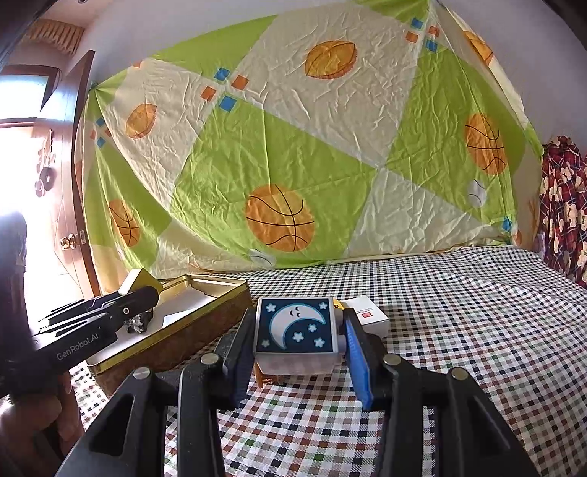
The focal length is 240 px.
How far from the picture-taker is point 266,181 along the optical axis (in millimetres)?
520

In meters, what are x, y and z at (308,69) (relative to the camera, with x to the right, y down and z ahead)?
(0.032, -0.408, 0.457)

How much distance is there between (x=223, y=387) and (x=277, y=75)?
1.984ft

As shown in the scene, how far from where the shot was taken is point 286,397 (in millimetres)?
178

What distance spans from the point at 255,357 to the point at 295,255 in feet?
1.485

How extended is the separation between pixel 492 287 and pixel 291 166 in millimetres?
465

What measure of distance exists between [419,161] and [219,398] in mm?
547

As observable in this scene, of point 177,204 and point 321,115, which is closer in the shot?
point 321,115

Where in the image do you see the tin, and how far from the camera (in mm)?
[205,307], 291 mm

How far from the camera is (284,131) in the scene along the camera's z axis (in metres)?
0.494

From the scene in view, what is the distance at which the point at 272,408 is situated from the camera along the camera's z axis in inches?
6.49

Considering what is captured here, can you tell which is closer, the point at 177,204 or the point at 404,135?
the point at 404,135

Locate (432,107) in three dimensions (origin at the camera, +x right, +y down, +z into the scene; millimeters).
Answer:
(323, -318, 421)

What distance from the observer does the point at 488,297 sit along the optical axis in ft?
0.832

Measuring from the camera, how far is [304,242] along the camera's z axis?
20.94 inches

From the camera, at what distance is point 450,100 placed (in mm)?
405

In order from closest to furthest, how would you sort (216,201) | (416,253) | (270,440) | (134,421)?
(134,421), (270,440), (416,253), (216,201)

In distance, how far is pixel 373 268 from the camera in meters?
0.483
